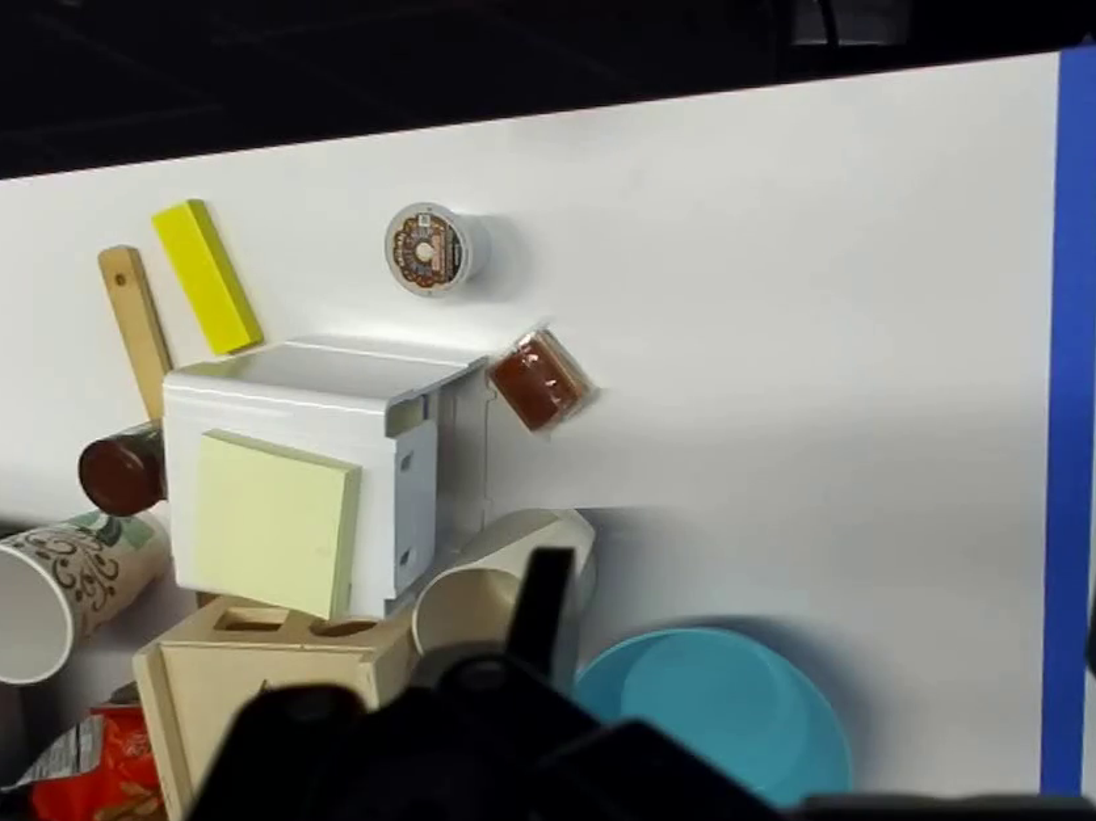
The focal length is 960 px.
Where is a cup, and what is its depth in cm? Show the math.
Location: (26, 588)
Edges: (39, 527), (71, 650)
Apparent size = √((71 − 39)² + (650 − 527)²) = 127 px
Actual size ≈ 7.8 cm
Depth = focal length × actual size ÷ apparent size = 960 × 7.8 ÷ 127 = 59.0 cm
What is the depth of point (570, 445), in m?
0.588
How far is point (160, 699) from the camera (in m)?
0.527
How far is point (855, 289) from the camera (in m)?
0.527
